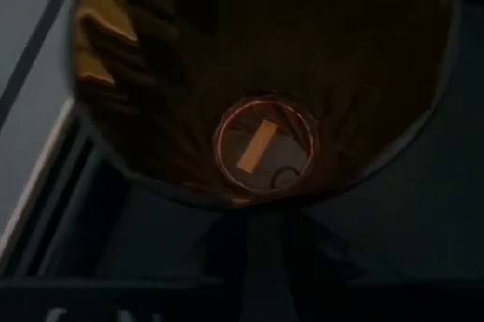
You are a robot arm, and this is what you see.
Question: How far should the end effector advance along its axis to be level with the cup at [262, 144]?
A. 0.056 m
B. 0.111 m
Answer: A. 0.056 m

